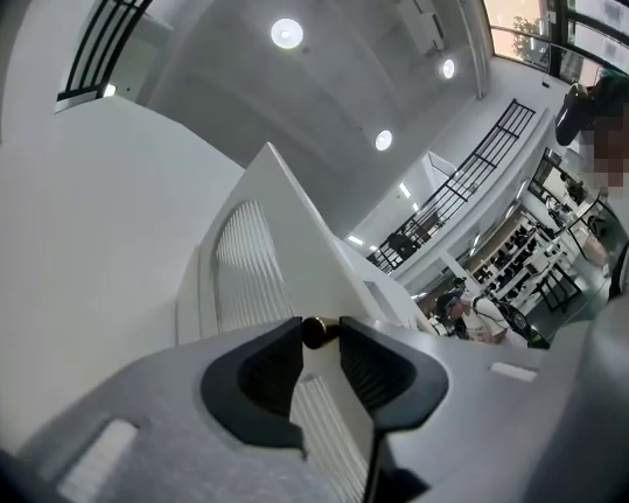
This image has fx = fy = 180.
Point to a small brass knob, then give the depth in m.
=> <316, 335>, 0.1 m
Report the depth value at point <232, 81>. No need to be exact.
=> About 2.4 m
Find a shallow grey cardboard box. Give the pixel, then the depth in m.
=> Shallow grey cardboard box not visible
